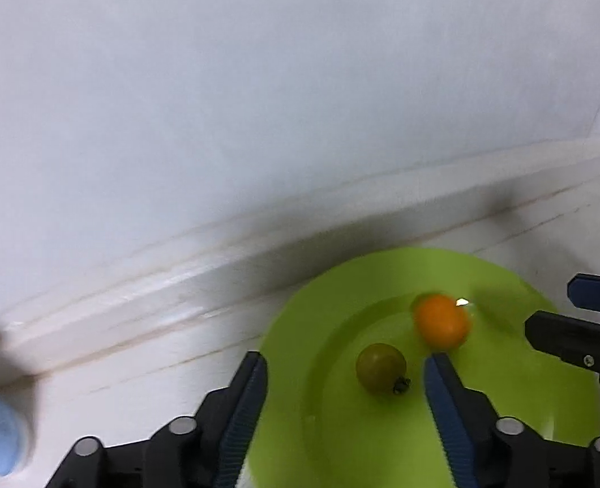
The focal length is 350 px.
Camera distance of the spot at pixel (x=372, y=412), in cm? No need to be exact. approx. 18 cm
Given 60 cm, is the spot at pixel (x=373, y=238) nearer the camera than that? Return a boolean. true
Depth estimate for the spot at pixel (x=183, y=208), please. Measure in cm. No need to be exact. approx. 19 cm
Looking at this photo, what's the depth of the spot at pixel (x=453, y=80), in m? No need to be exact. approx. 0.19 m
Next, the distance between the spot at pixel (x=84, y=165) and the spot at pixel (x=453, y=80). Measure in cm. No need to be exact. approx. 22 cm
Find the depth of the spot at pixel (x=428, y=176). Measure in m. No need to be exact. approx. 0.24 m
